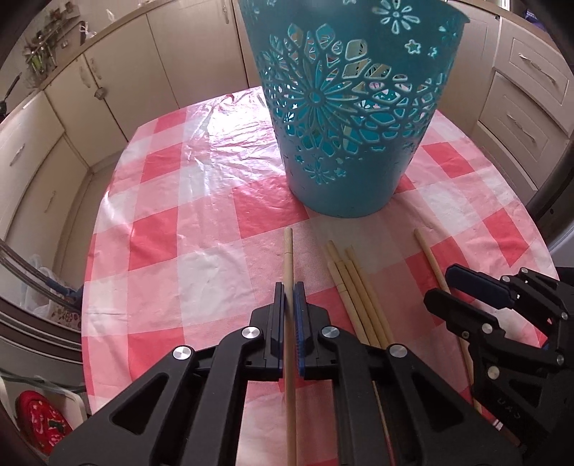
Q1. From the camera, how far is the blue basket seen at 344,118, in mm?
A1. 92

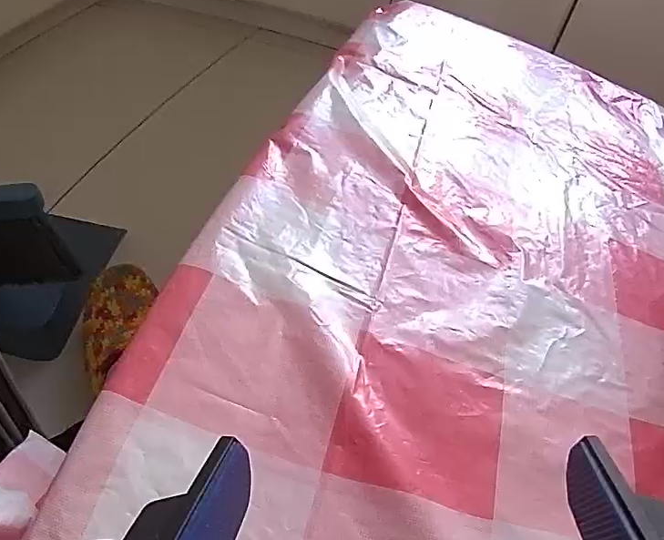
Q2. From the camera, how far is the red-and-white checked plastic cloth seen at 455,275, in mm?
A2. 225

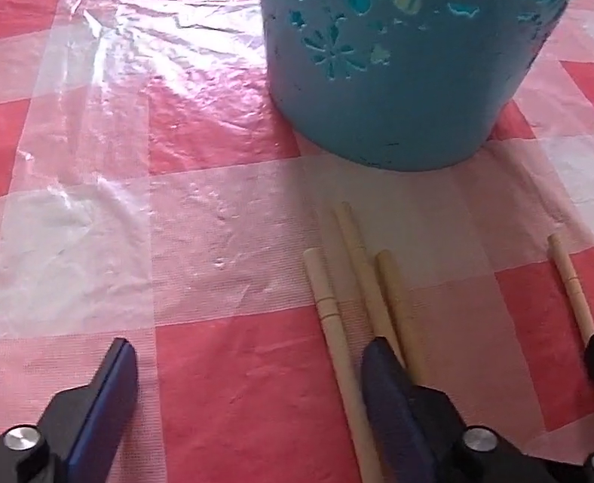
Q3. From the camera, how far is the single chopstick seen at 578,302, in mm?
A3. 141

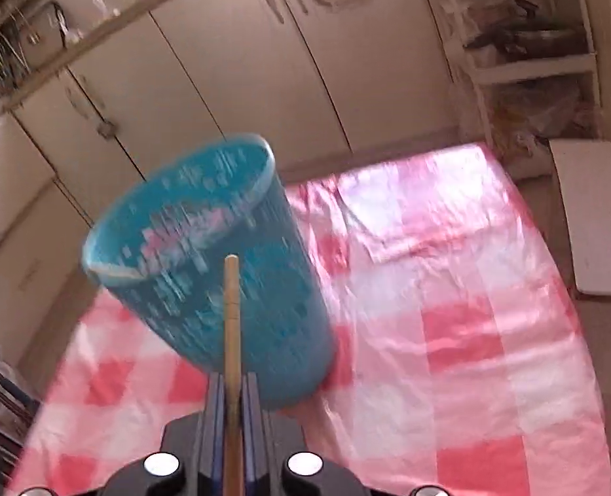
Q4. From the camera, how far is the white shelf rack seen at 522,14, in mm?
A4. 777

